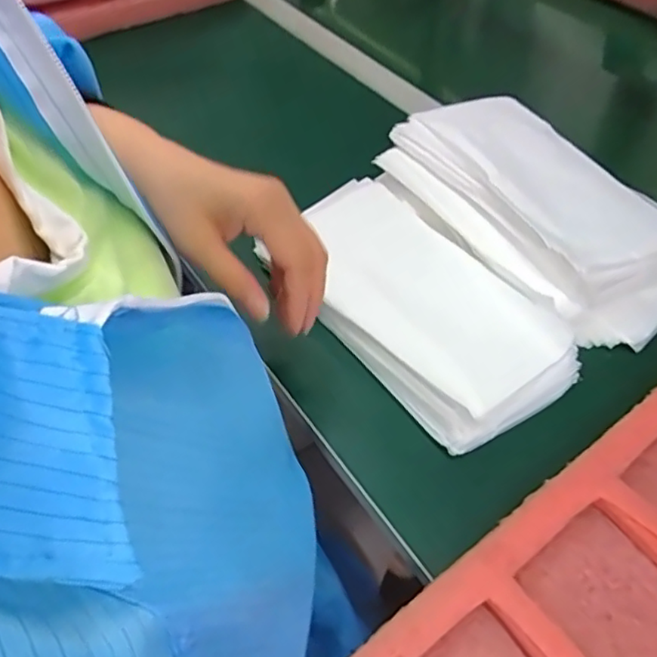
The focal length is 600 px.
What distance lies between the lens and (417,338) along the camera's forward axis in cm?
41.7

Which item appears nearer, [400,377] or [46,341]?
[46,341]

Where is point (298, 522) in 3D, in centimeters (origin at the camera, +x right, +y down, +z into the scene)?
(-1.4, 9.5, 29.5)

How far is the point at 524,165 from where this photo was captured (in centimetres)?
49.5

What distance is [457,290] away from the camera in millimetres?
448

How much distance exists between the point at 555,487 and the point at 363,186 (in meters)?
0.296

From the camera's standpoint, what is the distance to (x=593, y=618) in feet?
1.003

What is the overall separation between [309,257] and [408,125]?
0.240 meters

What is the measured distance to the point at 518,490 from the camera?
0.348 metres

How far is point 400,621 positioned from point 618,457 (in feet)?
0.547

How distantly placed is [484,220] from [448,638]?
308 millimetres

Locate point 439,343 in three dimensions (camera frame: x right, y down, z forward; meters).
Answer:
(0.078, 0.010, 0.416)

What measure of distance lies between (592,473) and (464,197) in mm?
246

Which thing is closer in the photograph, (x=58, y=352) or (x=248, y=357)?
(x=58, y=352)

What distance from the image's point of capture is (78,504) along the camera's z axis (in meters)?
0.150

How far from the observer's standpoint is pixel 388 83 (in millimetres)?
675

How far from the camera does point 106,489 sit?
156 millimetres

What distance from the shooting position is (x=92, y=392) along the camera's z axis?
16.3 centimetres

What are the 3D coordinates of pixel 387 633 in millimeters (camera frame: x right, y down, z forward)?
(29, 151, 295)

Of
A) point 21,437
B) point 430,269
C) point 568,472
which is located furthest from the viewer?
point 430,269

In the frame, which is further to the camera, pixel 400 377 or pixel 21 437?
pixel 400 377

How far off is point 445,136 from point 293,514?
0.358 meters

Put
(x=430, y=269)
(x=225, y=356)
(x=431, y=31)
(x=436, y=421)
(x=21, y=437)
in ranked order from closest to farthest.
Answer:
(x=21, y=437) < (x=225, y=356) < (x=436, y=421) < (x=430, y=269) < (x=431, y=31)
